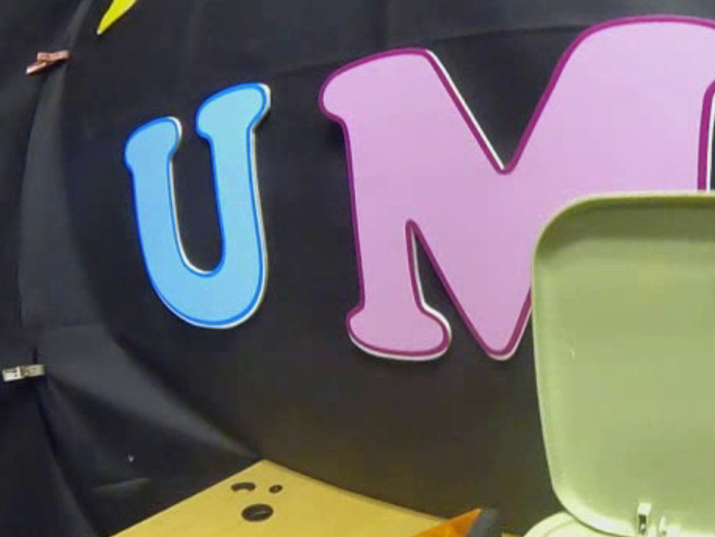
### Tell me the distance between the camera and the surface at column 335, row 27. Answer in a sentence.
The depth is 43.4 cm.

### Looking at this photo, what's the depth of the surface at column 448, row 72? Tell me briefly.
Estimated at 36.9 cm.

### The surface at column 390, row 237 — depth? Tell me briefly.
Roughly 43.9 cm from the viewpoint.

